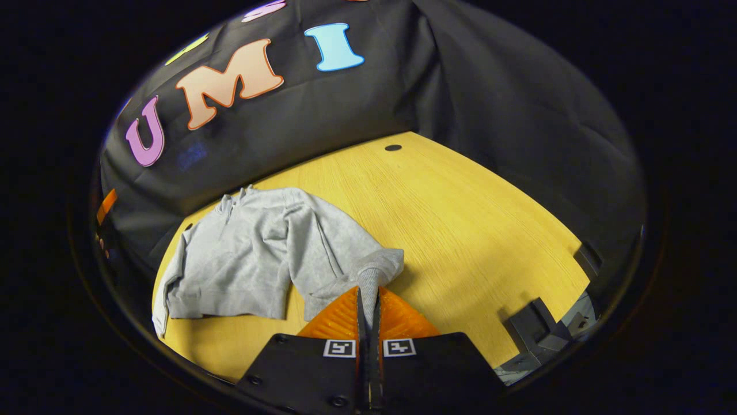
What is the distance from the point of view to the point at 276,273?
9.97 inches

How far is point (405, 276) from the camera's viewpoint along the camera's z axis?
0.224m

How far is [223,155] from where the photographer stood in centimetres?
51.1

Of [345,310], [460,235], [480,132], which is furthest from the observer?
[480,132]

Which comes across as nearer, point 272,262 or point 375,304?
point 375,304

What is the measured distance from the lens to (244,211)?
40.8cm

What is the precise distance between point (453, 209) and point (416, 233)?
8.8 centimetres

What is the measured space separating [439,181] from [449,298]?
10.65 inches

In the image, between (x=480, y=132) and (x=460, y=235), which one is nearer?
(x=460, y=235)

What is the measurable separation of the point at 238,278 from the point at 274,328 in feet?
0.433

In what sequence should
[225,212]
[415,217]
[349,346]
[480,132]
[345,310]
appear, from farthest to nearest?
[480,132] > [225,212] > [415,217] > [345,310] > [349,346]

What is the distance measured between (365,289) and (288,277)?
17.7 cm

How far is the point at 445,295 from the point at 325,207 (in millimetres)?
269

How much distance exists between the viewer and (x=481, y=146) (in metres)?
0.628

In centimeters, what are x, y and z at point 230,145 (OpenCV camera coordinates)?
(-51.8, -28.2, 50.3)

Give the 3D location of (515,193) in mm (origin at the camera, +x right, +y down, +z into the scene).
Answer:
(297, -42, 289)

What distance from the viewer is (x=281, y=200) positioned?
0.401 metres

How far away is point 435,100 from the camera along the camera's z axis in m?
0.594

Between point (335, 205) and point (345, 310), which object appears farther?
point (335, 205)

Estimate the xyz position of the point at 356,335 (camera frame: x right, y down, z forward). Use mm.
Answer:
(-6, 72, 75)

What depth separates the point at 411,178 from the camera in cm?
39.8

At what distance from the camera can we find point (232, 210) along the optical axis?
435mm

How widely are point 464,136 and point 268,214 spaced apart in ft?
2.659
